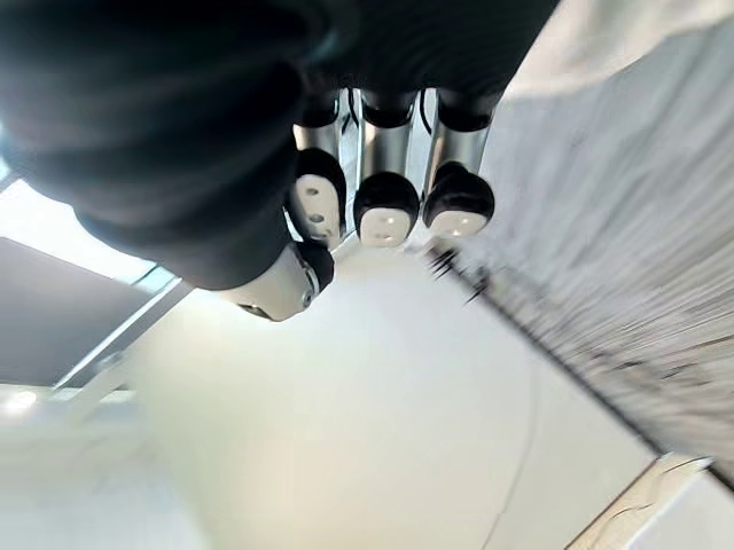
Which one is closer up, point x=638, y=505 or point x=422, y=72?
point x=422, y=72

Depth estimate for point x=349, y=439, please. Answer in meters. Round it.
~2.0 metres

Pick the farther one: point x=412, y=311 or point x=677, y=528.
point x=412, y=311

How far back from the lens is point x=213, y=410 (meters)? Round it.
~2.3 metres

Find the distance between point x=215, y=399 and the camera. Answer in meters. Round it.
~2.3 metres

what's the real distance point x=638, y=505 to point x=215, y=399
Answer in meters. Round it.
~2.4 metres

